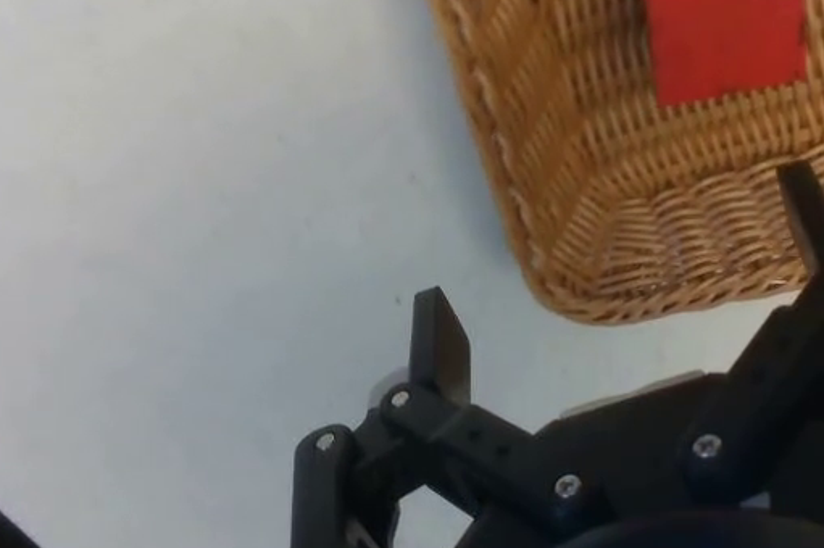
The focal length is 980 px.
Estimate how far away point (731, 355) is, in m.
0.500
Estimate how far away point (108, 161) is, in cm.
43.4
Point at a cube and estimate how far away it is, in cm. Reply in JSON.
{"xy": [728, 37], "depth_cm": 31.6}
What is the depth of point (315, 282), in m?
0.475
